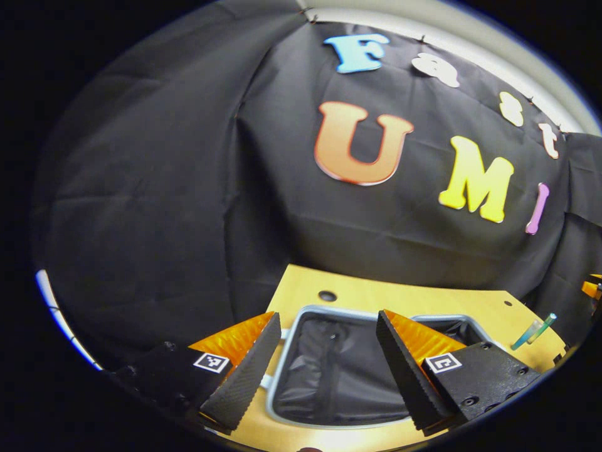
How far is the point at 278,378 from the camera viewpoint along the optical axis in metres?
0.179

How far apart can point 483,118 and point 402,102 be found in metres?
0.343

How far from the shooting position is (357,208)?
0.596 m

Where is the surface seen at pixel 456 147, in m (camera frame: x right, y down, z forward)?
(0.498, -0.306, 0.469)

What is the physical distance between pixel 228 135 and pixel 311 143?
26.4 centimetres

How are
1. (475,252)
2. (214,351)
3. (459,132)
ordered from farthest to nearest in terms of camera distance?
(475,252) > (459,132) > (214,351)

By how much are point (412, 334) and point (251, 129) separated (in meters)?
0.660

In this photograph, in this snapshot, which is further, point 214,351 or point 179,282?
point 179,282

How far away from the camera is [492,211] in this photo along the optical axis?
490mm

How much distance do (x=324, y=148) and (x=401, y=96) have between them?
358 millimetres

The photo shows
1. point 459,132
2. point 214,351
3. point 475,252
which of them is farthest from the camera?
point 475,252

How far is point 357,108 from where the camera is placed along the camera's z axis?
1.700 ft

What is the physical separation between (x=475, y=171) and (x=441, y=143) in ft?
0.562

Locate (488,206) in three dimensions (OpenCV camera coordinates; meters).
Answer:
(0.674, -0.088, 0.489)

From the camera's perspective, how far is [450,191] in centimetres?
51.5

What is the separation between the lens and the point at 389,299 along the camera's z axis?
0.512 m

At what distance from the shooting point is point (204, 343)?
0.084 meters

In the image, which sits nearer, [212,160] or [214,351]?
[214,351]

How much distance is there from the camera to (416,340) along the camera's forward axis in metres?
0.080

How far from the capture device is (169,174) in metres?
0.430

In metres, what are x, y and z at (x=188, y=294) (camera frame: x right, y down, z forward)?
(-0.375, 0.243, 0.543)

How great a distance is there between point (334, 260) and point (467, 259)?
1.732 feet
